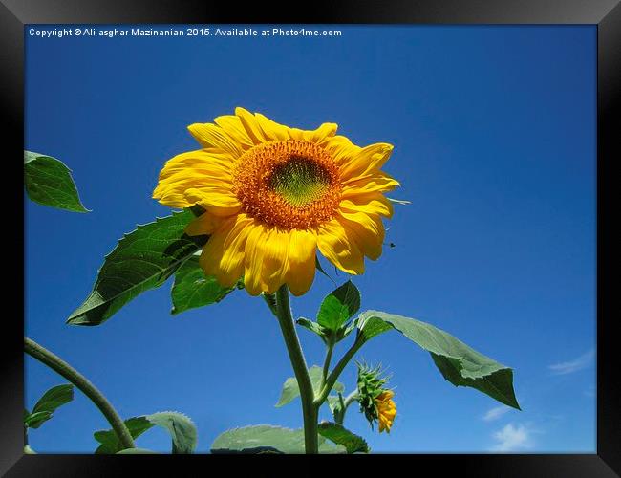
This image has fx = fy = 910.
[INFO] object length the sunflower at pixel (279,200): 7 in
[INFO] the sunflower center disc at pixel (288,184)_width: 3 in
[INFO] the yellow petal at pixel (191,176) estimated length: 2 in
